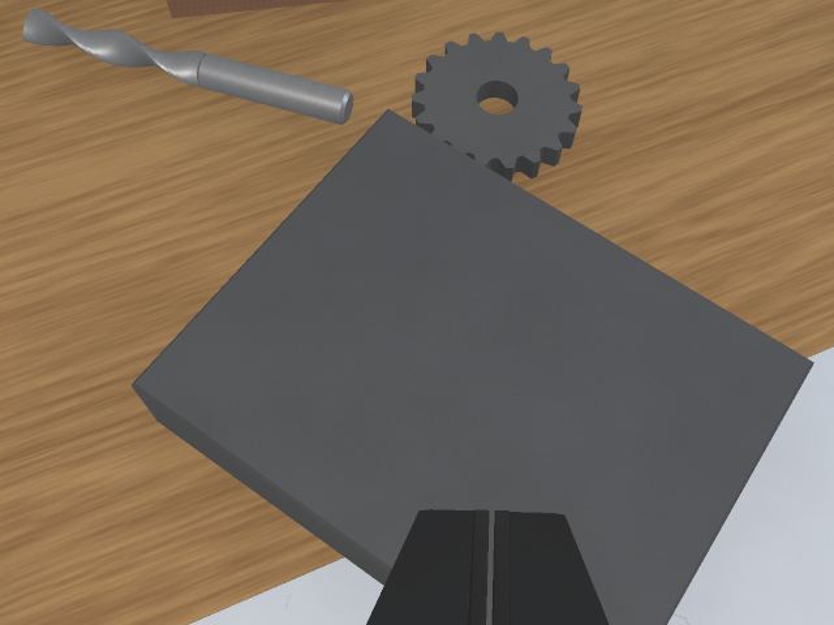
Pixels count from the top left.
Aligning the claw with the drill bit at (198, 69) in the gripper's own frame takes 89 mm to the left and 14 mm up.
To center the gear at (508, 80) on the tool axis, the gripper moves 2 mm to the right and 10 mm up.
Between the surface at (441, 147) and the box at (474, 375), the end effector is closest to the box at (474, 375).
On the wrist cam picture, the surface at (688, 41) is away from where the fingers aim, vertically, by 17 mm up.
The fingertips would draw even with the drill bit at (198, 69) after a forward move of 186 mm.
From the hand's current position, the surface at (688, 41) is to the right.
